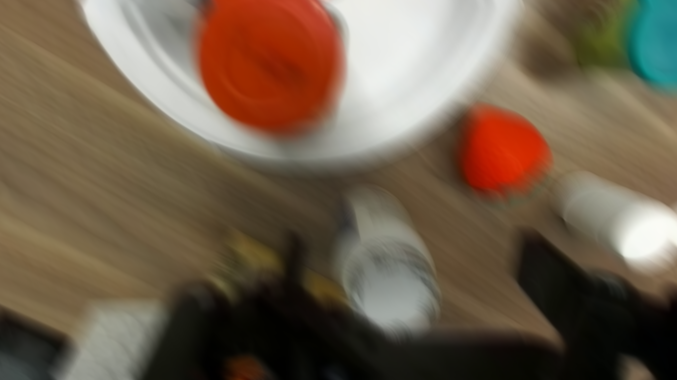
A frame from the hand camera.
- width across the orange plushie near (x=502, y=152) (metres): 0.044
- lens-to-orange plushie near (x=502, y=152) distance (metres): 0.195
